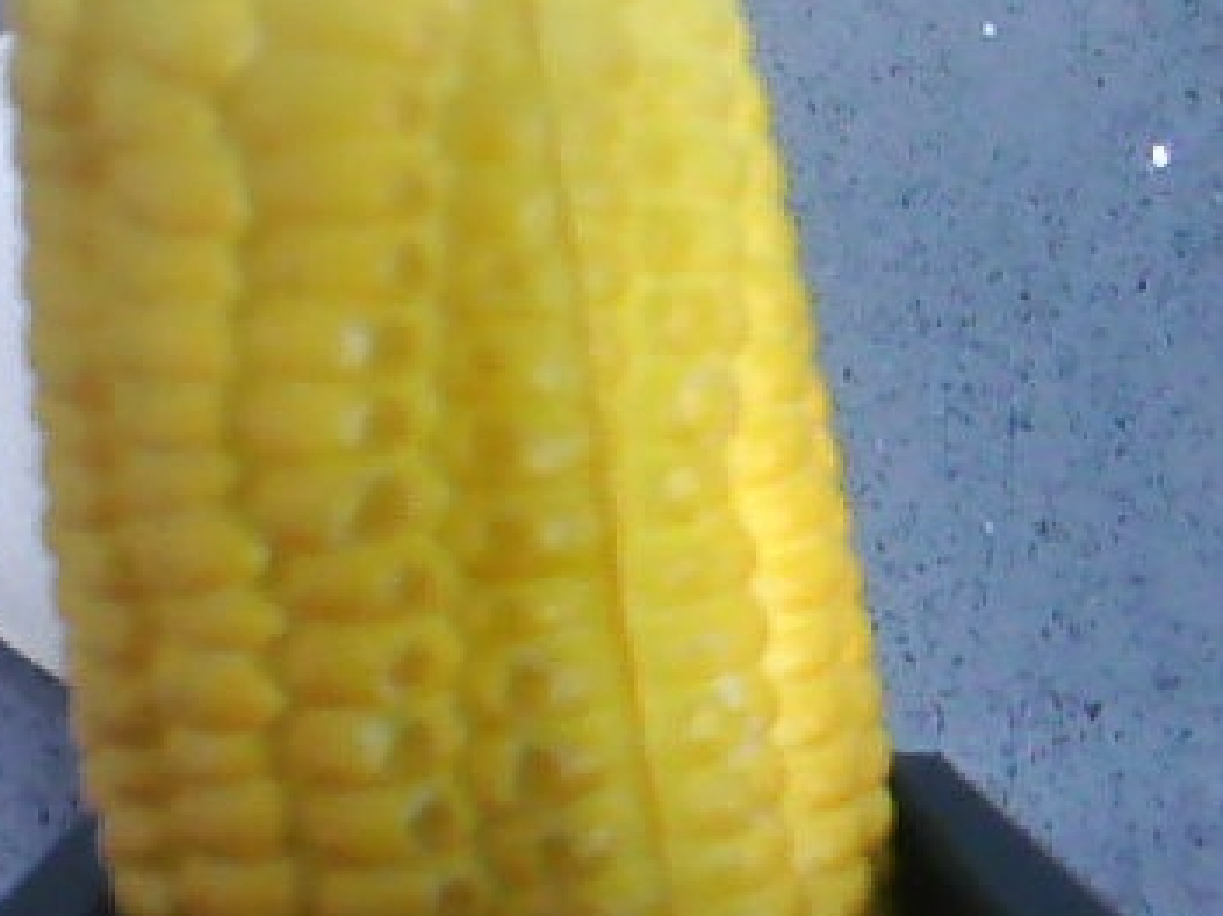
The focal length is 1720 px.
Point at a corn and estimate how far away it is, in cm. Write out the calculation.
Location: (479, 733)
Edges: (59, 574), (833, 472)
Apparent size = sqrt((833 - 59)^2 + (574 - 472)^2) = 781 px
Physical size ≈ 4.4 cm
Distance = focal length * physical size / apparent size = 1720 * 4.4 / 781 = 9.7 cm
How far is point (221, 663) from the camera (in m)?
0.090
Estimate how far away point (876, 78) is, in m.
0.448
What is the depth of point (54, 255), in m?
0.091
